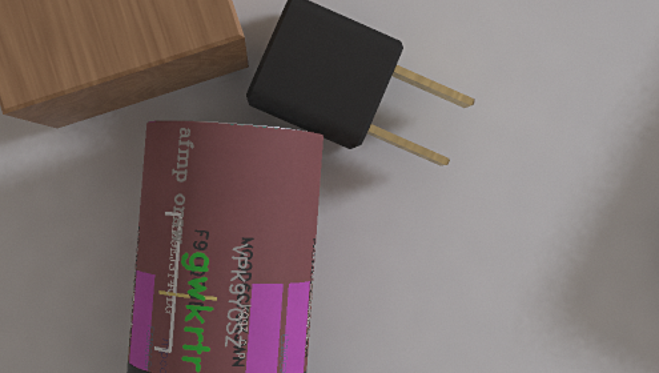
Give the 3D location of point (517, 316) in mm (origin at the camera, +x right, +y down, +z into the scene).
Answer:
(39, 27, 196)

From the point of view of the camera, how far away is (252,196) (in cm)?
16.0

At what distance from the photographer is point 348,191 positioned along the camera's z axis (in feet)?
0.634

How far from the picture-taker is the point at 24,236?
0.619ft

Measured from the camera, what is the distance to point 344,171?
0.634ft

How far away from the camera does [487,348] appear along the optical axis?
0.195 m

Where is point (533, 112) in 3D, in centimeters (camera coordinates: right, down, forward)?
(4.3, -1.5, 19.6)

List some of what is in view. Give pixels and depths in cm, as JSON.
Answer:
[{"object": "battery", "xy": [221, 293], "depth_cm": 15.9}, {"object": "plug", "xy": [336, 77], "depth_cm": 17.6}]

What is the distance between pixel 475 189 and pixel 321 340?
44mm

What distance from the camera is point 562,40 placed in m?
0.196

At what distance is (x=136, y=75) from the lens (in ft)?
0.505

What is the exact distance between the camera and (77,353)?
0.190m
